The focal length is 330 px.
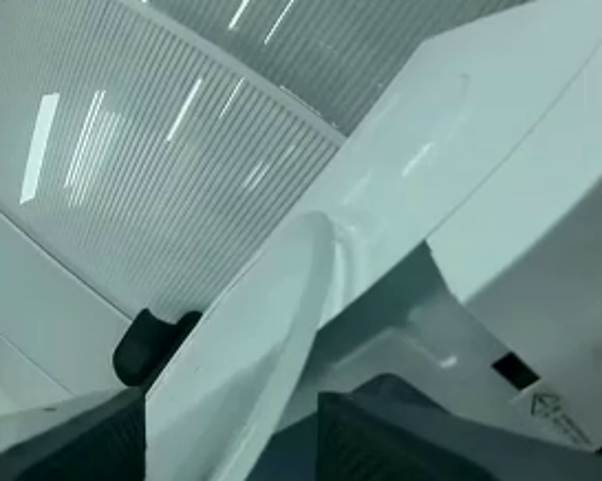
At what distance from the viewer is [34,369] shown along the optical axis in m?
1.664

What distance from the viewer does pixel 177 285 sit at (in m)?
1.128

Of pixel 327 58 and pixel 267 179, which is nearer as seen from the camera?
pixel 327 58

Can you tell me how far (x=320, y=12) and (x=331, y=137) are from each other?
0.999 feet

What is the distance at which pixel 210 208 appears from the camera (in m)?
0.969

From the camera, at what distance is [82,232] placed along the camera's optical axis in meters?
1.081

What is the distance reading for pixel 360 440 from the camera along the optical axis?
7.7cm

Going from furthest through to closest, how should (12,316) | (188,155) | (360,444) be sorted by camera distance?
1. (12,316)
2. (188,155)
3. (360,444)

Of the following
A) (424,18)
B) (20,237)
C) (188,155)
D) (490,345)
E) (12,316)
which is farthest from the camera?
(12,316)

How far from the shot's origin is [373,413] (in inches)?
3.17

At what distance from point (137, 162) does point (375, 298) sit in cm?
100.3

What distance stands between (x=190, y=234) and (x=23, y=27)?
0.926m

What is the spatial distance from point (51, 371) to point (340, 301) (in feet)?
7.483

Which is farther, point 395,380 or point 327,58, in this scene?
point 327,58

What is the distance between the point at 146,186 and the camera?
3.143 feet

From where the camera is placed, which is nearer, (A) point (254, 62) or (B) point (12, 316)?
(A) point (254, 62)

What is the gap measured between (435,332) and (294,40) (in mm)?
804

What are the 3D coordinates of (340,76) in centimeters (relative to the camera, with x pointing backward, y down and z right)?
(-76.2, -39.2, 10.6)

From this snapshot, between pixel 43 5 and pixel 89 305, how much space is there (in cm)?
118.8

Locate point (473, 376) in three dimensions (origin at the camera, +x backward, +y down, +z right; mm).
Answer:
(-119, 51, 66)

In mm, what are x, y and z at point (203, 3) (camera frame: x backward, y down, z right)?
(-701, -600, -221)

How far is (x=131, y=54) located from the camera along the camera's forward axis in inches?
30.42

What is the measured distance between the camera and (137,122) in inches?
34.02
